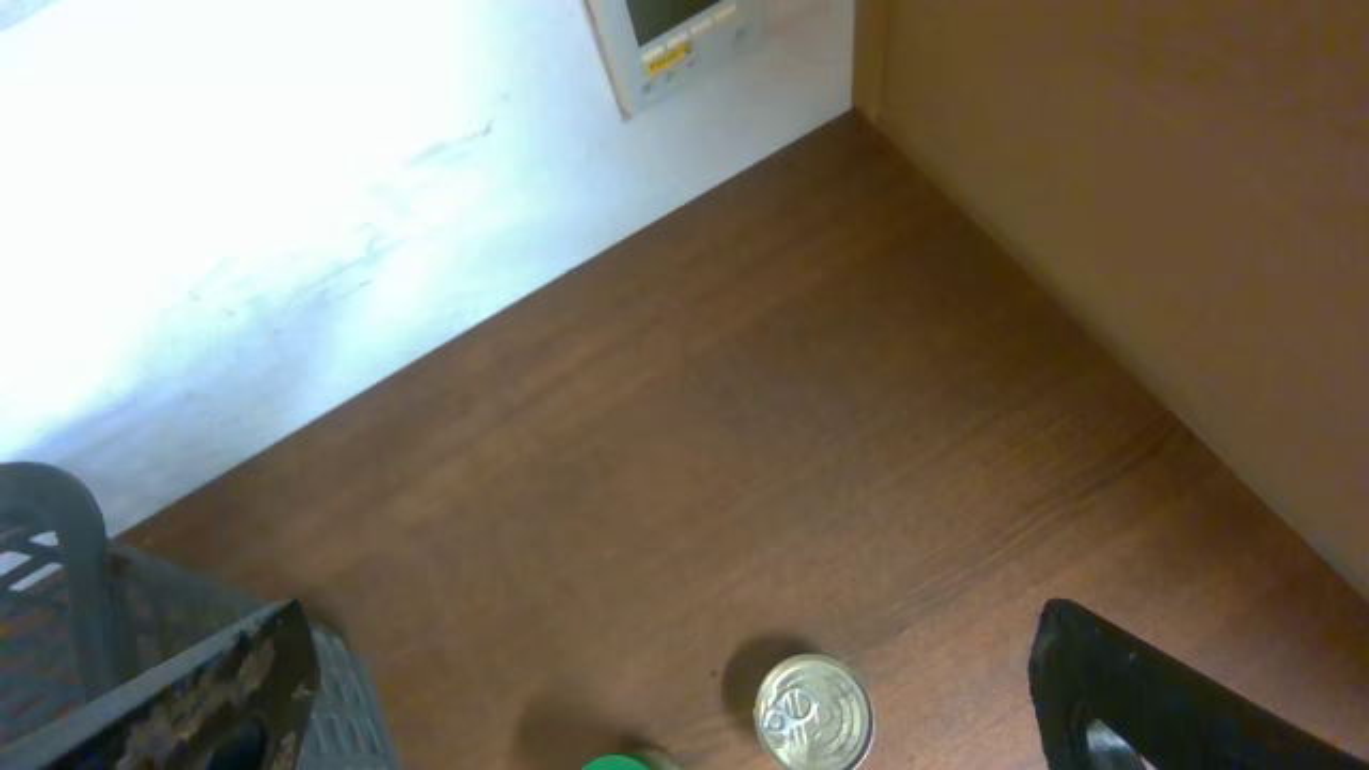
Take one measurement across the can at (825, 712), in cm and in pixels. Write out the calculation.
Real span ≈ 7.3 cm
Endpoints: (756, 712), (871, 712)
Span in the image = 871 − 756 = 115 px
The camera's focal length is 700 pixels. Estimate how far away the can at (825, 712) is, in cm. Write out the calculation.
Depth = focal length × real span ÷ span in the image = 700 × 7.3 ÷ 115 = 44.4 cm
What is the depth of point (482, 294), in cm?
63.5
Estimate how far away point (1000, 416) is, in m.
0.535
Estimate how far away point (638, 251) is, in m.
0.662
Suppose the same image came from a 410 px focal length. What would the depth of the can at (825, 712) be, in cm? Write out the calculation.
Depth = focal length × real span ÷ span in the image = 410 × 7.3 ÷ 115 = 26.0 cm
